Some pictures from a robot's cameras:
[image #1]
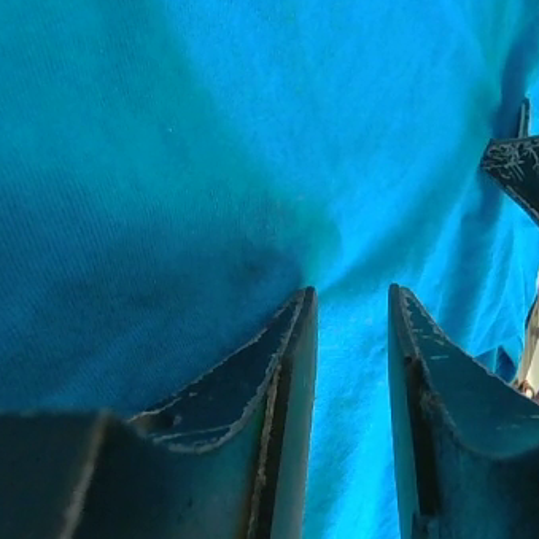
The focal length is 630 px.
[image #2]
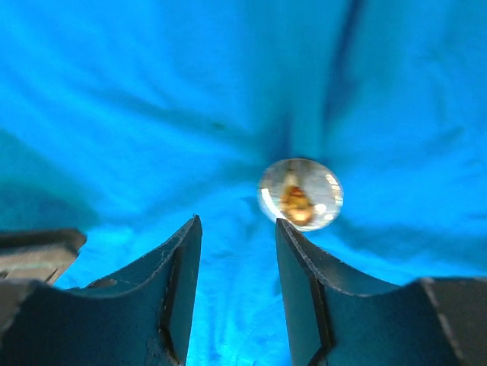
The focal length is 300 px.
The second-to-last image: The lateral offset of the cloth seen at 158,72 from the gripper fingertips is 0.029m left.
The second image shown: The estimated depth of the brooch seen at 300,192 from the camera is 0.158m.
